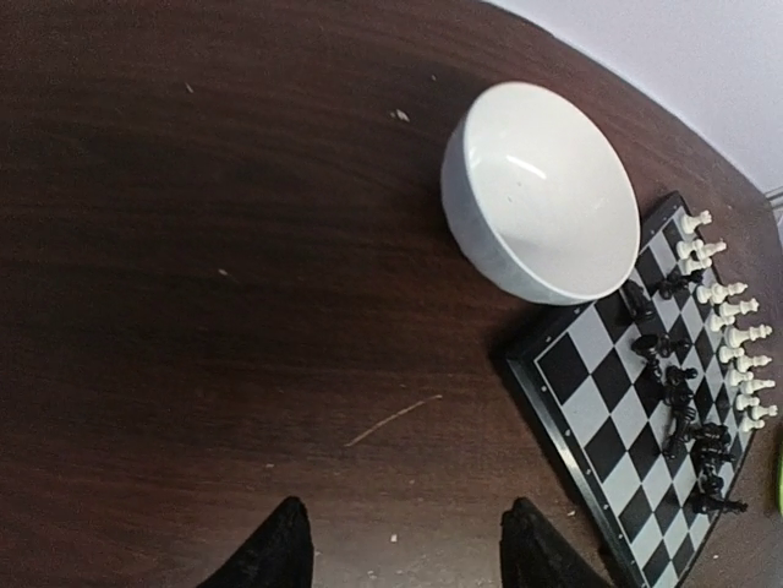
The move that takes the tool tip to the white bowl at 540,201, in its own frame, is 8.2 cm right, 4.7 cm up and 18.3 cm forward.
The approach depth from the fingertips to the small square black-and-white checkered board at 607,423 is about 11.6 cm.
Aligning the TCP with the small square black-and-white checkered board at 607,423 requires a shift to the right.
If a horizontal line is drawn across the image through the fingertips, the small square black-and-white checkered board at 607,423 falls above it.
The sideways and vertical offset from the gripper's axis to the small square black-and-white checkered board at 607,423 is 12.5 cm right and 7.4 cm down.
